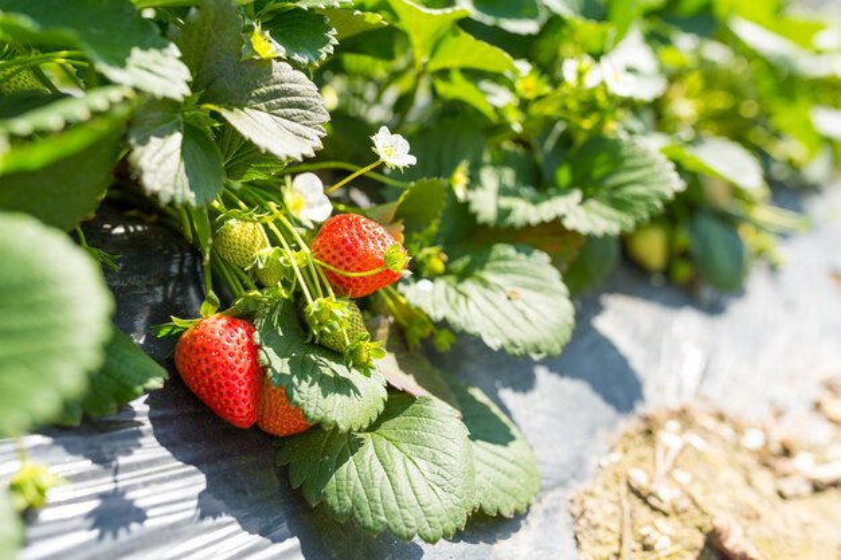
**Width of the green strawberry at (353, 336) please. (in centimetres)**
About 1.6 centimetres across.

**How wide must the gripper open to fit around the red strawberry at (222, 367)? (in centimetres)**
Approximately 2.8 centimetres.

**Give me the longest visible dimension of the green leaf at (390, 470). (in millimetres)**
My estimate is 73 millimetres.

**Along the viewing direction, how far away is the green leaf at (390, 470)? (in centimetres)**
Close to 46.1 centimetres.

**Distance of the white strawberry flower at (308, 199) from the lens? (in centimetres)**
Looks like 45.1 centimetres.

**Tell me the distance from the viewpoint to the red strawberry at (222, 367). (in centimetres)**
The red strawberry at (222, 367) sits about 44.6 centimetres away.

